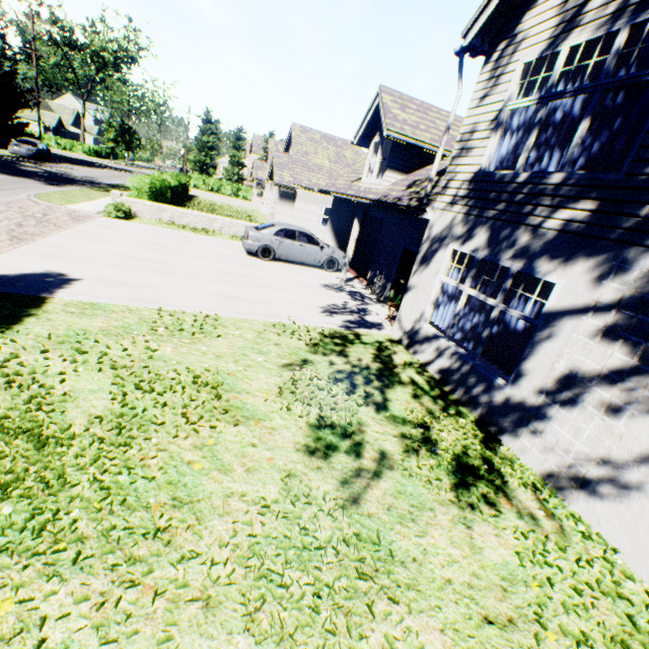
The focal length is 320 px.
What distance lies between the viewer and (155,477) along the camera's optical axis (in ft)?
11.4

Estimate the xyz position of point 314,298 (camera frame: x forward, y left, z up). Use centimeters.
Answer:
(1078, 32, 86)

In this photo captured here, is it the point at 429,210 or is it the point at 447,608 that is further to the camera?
the point at 429,210

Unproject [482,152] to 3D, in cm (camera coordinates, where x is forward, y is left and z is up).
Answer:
(682, -331, 361)

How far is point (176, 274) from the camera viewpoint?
385 inches

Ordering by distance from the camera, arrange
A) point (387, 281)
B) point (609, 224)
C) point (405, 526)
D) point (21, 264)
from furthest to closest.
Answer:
point (387, 281), point (21, 264), point (609, 224), point (405, 526)

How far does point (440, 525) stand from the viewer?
379 cm

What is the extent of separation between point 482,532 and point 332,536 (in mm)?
1878

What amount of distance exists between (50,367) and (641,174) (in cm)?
847

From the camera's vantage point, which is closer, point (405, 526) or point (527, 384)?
point (405, 526)

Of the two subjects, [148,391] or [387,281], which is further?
[387,281]

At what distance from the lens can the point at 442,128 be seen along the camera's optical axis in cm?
1138

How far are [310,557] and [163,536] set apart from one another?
4.50 feet

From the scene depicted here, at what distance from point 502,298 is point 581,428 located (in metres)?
2.44

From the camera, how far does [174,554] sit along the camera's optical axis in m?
2.87

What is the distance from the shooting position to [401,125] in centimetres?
1052

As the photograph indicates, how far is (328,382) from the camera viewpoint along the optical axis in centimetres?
598

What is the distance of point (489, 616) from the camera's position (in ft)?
9.87

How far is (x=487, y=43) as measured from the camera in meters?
6.95

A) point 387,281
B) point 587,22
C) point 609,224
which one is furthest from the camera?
point 387,281

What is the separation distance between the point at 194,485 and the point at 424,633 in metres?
2.55

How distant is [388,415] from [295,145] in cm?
2429

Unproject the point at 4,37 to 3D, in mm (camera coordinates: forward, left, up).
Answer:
(30797, 30364, 27284)
